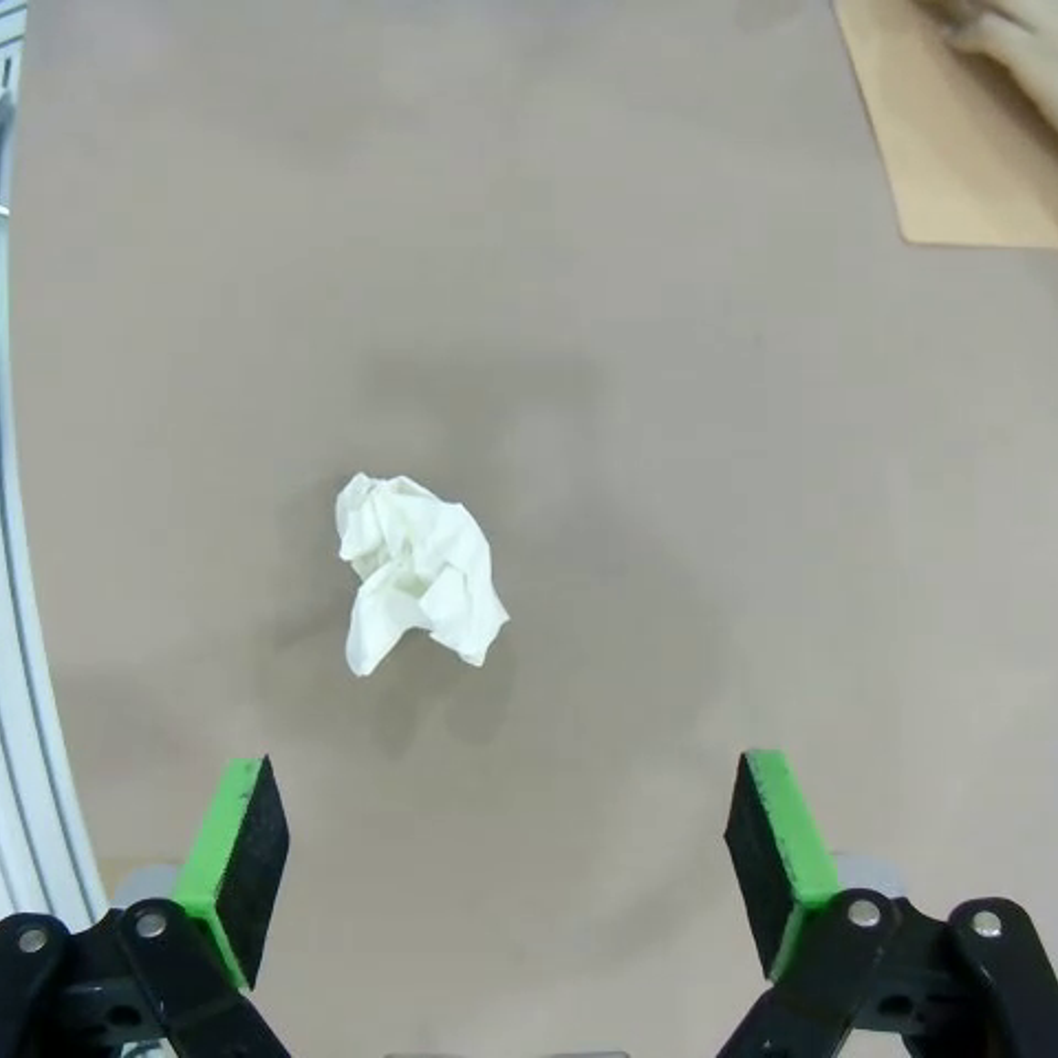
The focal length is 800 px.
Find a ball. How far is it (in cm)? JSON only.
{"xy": [413, 571], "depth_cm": 23.7}
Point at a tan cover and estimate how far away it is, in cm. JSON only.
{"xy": [981, 153], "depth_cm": 27.1}
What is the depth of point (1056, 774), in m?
0.284
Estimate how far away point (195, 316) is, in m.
0.258
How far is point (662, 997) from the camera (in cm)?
27.7
